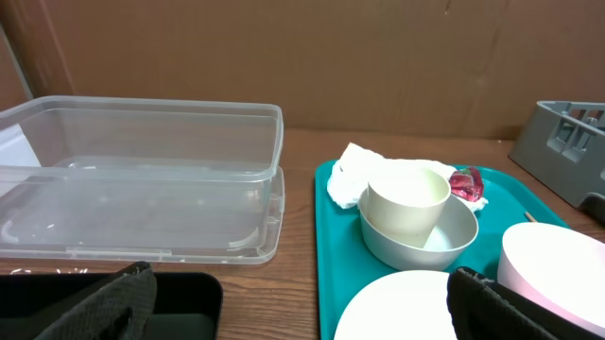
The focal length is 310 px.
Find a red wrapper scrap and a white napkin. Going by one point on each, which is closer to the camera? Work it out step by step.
Red wrapper scrap: at (465, 180), depth ≈ 40.3 cm
White napkin: at (357, 161), depth ≈ 44.8 cm
Compare the depths: 40.3 < 44.8
Answer: red wrapper scrap
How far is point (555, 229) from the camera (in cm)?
30.5
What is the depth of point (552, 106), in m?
0.514
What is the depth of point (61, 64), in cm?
57.9
